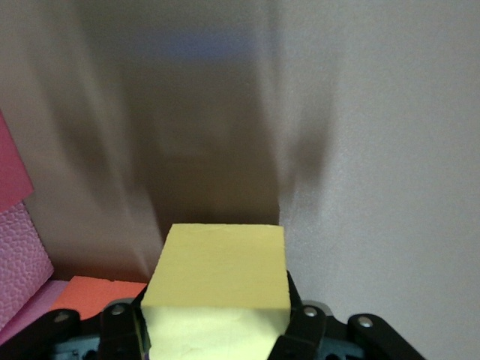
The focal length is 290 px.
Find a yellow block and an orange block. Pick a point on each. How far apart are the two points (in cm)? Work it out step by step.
Yellow block: at (215, 303), depth ~ 10.9 cm
Orange block: at (87, 295), depth ~ 18.9 cm
Gap across the image ~ 9.6 cm
Depth gap = 18.9 - 10.9 = 8.0 cm
Total distance = sqrt(gap across the image**2 + depth gap**2) = sqrt(9.6**2 + 8.0**2) = 12.5 cm
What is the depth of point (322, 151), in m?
0.149
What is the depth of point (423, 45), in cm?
12.6
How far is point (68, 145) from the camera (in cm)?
15.8
